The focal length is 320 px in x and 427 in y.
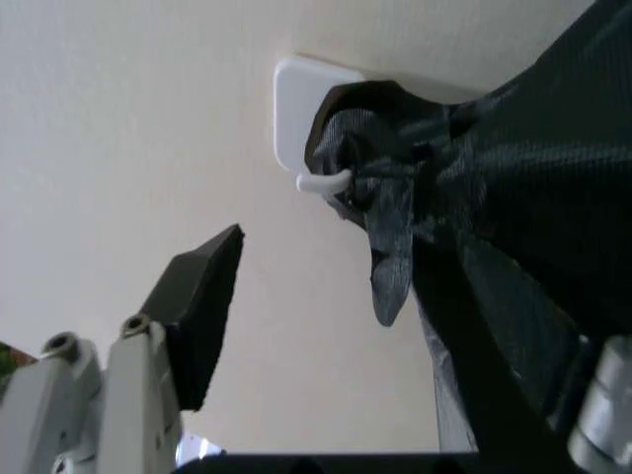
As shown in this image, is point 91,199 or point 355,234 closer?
point 355,234

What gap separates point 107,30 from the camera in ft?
0.598

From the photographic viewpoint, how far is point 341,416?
352 mm

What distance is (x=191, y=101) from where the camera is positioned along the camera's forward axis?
0.628 feet

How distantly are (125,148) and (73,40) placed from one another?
0.057m

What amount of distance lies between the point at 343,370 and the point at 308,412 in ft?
0.324

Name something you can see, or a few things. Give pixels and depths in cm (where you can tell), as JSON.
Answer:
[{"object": "small white hook", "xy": [321, 181]}, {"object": "white wall plate", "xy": [301, 110], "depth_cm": 17.1}]

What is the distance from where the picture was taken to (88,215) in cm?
29.6

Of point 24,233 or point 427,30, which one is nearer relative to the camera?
point 427,30

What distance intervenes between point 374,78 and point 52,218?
337 mm

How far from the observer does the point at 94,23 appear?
7.17 inches

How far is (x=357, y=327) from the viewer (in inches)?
10.13

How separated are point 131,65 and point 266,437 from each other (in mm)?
402

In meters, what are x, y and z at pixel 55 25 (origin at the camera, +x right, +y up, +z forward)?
(-0.155, 0.097, 0.191)

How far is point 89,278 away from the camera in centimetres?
36.6

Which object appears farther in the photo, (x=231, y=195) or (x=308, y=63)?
(x=231, y=195)

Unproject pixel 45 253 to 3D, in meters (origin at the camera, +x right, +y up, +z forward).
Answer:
(-0.307, -0.012, 0.365)

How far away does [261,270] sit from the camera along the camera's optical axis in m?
0.256
